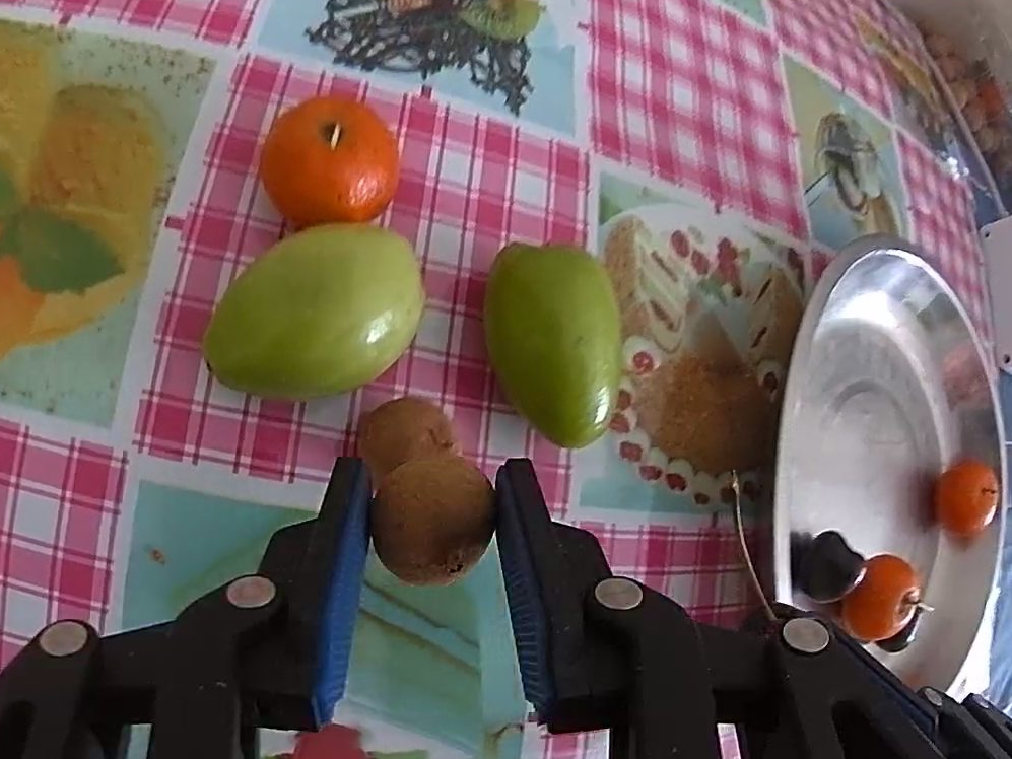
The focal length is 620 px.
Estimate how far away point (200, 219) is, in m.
0.163
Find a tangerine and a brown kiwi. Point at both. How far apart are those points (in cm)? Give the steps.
Tangerine: at (327, 165), depth ≈ 14.8 cm
Brown kiwi: at (434, 505), depth ≈ 11.4 cm
Difference in the image plane ≈ 7.7 cm
Depth difference = 14.8 - 11.4 = 3.4 cm
Straight-line distance = sqrt(difference in the image plane^2 + depth difference^2) = sqrt(7.7^2 + 3.4^2) = 8.4 cm
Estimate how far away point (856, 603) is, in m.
0.189
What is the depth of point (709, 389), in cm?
20.6
